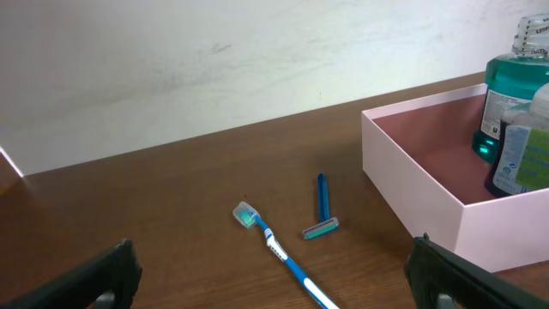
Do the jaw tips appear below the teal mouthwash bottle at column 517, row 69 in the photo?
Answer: yes
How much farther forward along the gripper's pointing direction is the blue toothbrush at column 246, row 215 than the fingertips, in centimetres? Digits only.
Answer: 21.4
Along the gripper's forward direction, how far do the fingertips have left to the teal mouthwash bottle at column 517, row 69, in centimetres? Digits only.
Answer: 23.2
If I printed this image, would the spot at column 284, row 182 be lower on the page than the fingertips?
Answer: no
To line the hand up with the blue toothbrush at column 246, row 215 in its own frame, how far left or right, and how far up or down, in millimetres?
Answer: left 36 and down 152
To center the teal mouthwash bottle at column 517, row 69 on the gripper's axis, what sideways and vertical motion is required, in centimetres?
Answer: right 25.7 and up 2.5
